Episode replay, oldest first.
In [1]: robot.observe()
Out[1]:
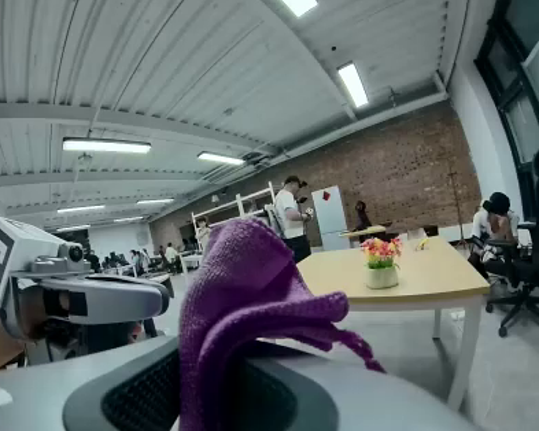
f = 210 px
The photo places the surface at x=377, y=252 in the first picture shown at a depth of 83 cm.
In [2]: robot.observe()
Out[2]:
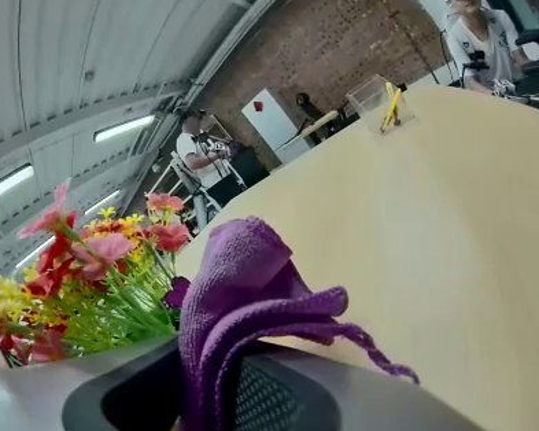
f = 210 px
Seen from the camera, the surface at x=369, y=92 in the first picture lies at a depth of 363 cm.
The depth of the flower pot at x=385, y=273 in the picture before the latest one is 84 cm.
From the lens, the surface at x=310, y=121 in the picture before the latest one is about 446 cm away.
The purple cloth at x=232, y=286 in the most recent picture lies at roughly 8 cm from the camera.
